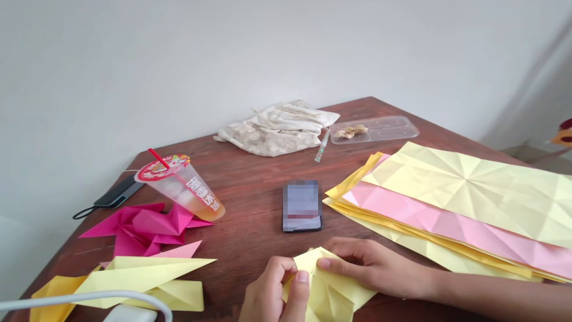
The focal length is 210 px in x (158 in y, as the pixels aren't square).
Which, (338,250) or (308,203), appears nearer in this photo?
(338,250)

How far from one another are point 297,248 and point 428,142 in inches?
17.81

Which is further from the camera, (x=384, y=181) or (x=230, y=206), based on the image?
(x=230, y=206)

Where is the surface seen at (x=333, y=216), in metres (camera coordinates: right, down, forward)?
(0.086, 0.135, 0.362)

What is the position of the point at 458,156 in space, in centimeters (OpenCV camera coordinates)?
(35.5, -0.9, 43.3)

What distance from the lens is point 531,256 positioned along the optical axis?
0.240 meters

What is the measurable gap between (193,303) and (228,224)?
0.177 m

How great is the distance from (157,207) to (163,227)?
0.342 feet

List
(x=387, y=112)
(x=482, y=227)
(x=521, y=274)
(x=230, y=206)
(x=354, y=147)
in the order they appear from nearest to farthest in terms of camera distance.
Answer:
(x=521, y=274), (x=482, y=227), (x=230, y=206), (x=354, y=147), (x=387, y=112)

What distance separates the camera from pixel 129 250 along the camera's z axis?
0.357 meters

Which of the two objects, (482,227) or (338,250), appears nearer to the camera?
(338,250)

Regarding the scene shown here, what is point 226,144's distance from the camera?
0.727m

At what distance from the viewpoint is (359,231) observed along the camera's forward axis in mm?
324

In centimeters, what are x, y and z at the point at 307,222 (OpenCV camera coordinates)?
(3.7, 14.3, 34.2)

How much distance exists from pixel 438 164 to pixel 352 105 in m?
0.480

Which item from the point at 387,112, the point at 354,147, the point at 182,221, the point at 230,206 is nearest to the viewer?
the point at 182,221

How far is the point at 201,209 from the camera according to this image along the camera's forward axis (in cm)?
39.6

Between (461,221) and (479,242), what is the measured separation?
4.2 cm

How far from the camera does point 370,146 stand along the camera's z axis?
54.1cm

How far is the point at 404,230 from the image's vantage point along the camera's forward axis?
0.996 ft

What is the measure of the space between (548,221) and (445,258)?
6.26 inches

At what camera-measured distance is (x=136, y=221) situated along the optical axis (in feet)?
1.343

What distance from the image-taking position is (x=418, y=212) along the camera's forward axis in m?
0.322
